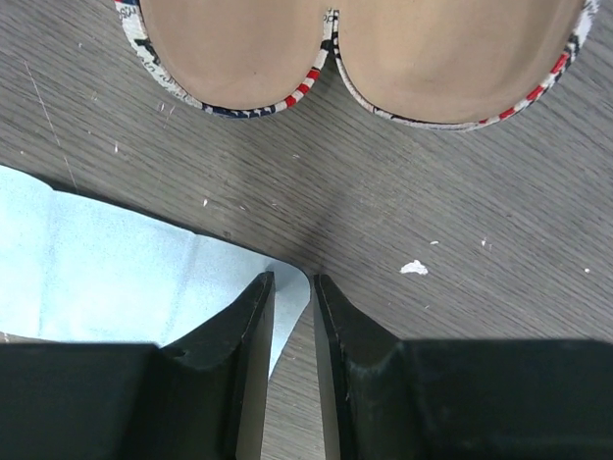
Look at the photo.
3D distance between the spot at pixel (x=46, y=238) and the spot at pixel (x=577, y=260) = 203 millimeters
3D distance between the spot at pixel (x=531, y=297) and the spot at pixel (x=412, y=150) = 82 millimeters
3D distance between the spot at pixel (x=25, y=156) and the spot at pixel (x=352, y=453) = 139 millimeters
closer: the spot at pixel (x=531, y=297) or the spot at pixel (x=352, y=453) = the spot at pixel (x=352, y=453)
